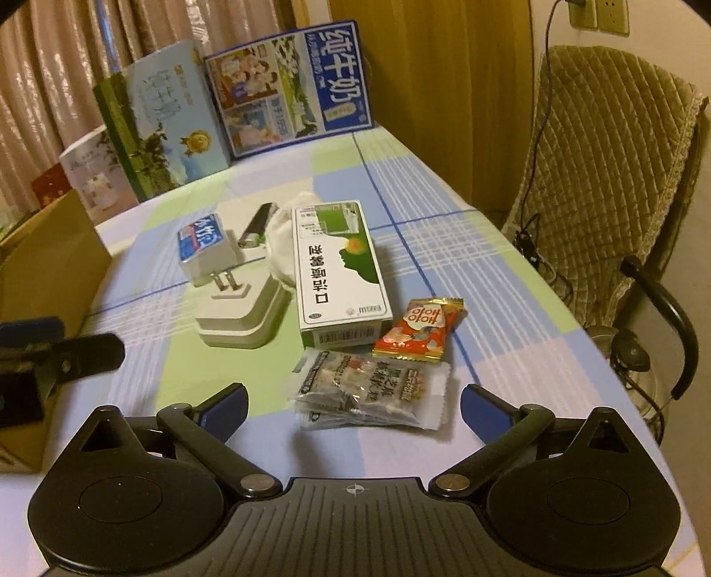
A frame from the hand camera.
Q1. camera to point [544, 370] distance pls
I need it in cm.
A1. 18.4

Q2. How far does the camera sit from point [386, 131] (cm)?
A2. 55.5

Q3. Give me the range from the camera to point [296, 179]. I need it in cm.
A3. 45.2

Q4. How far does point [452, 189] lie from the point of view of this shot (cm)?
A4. 36.2

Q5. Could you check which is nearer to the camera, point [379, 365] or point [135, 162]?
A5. point [379, 365]

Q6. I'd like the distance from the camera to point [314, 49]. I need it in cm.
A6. 45.5

